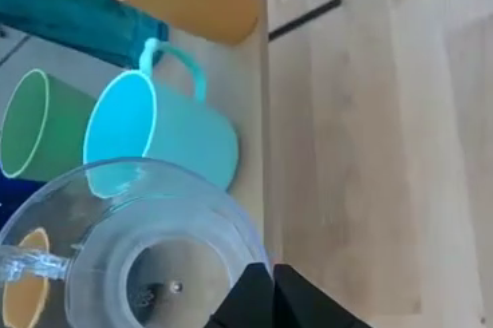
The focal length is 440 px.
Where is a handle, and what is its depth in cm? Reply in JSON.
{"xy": [154, 44], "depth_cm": 30.5}
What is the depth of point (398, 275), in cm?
38.1
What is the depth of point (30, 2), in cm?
34.0
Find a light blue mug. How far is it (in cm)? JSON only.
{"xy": [181, 125], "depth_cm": 28.0}
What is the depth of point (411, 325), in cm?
36.6
